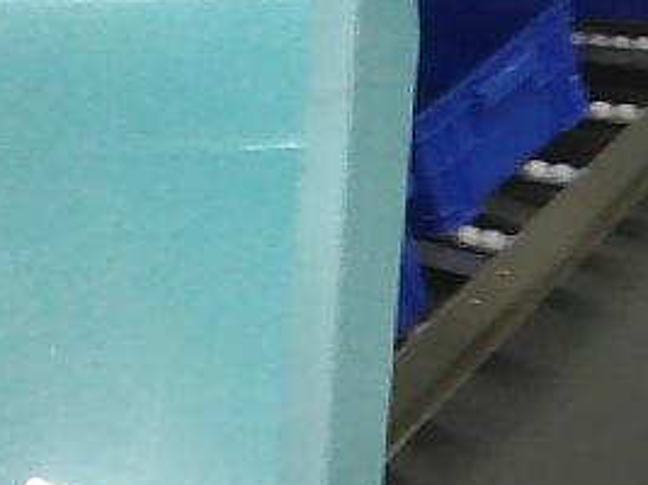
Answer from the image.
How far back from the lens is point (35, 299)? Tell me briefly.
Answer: Roughly 20.0 centimetres.
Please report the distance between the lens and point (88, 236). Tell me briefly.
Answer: About 20.3 centimetres from the camera.
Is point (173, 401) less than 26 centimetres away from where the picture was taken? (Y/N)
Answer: Y
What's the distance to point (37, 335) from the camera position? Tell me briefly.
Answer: About 19.8 centimetres.
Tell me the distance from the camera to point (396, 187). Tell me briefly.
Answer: Looks like 18.5 centimetres.
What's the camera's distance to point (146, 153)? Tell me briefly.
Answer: Close to 20.7 centimetres.
